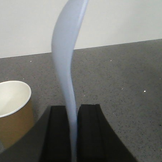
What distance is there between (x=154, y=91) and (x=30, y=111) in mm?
333

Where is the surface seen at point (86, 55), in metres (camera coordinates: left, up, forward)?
(-0.021, 0.097, 0.658)

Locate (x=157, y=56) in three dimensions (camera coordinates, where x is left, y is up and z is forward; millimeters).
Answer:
(-265, 87, 629)

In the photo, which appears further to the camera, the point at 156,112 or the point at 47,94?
the point at 47,94

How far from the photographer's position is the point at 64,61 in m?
0.089

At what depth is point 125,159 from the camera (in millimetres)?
70

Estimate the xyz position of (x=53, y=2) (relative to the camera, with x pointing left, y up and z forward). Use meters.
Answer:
(0.093, 0.263, 0.582)

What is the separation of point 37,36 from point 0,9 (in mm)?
148

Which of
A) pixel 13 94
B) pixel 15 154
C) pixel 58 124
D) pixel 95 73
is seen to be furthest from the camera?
pixel 95 73

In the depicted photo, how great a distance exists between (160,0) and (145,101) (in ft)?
1.341

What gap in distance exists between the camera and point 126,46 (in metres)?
0.699

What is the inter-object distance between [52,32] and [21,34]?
0.110m

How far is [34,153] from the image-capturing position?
6.7 cm

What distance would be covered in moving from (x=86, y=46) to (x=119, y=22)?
0.151 metres

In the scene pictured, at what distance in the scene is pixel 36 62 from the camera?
0.629 m

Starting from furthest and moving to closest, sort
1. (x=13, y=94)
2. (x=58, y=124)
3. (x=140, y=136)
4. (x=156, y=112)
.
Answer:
(x=156, y=112)
(x=140, y=136)
(x=13, y=94)
(x=58, y=124)

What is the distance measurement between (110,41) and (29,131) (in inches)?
26.04

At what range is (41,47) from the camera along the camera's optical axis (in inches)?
26.25

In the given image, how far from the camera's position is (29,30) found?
62.2 centimetres

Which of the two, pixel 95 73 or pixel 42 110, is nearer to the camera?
pixel 42 110

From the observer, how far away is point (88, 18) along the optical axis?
0.633 metres

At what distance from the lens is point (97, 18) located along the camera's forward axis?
0.641 meters

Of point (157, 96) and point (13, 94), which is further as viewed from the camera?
point (157, 96)
